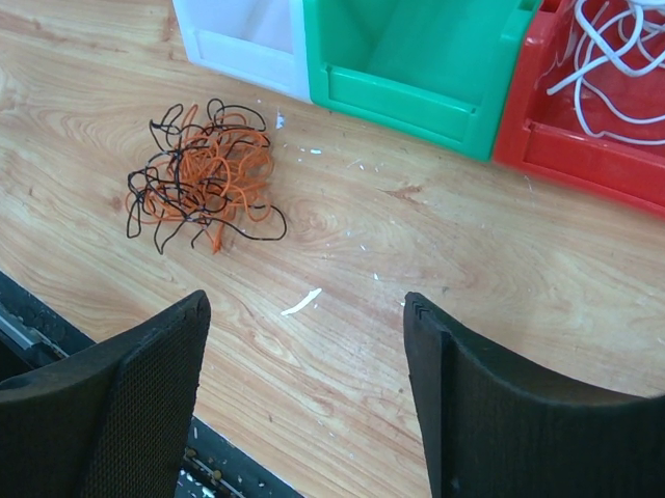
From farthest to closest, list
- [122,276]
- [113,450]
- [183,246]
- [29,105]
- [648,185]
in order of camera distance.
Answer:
[29,105]
[122,276]
[183,246]
[648,185]
[113,450]

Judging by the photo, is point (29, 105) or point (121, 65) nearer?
point (121, 65)

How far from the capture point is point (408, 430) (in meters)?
0.262

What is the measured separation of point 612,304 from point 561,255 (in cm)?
3.4

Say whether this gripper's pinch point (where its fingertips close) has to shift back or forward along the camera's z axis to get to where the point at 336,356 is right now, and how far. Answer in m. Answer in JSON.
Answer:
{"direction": "forward", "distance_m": 0.139}

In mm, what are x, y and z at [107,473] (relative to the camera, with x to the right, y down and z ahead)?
(-40, 40, 78)

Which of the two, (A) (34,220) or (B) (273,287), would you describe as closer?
(B) (273,287)

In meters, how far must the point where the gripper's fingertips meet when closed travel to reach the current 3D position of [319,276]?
0.152

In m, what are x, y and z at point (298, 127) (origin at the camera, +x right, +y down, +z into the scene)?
(-0.025, -0.090, 0.327)

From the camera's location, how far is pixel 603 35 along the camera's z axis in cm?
20.7

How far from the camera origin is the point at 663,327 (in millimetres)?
221

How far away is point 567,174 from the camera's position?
21.7 cm

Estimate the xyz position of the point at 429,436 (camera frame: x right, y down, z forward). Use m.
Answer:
(0.024, 0.047, 0.113)

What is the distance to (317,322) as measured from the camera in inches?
11.68

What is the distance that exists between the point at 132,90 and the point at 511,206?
1.145 feet

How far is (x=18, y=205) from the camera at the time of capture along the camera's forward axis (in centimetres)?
45.5

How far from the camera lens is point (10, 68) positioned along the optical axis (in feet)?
1.648

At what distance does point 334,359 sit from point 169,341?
19.1cm

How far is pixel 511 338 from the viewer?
24.7cm

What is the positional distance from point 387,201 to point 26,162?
401 mm

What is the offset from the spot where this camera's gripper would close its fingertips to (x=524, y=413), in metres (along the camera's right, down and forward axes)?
(0.034, 0.004, -0.089)

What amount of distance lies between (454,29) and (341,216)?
141 millimetres

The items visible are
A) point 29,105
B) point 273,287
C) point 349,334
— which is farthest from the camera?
point 29,105

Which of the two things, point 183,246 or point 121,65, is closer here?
point 183,246

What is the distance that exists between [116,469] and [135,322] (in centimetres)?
30.8

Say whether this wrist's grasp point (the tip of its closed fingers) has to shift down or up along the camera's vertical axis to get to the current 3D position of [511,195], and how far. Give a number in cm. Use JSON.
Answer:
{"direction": "up", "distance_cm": 5.0}

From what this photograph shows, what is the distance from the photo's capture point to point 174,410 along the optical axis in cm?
11.2
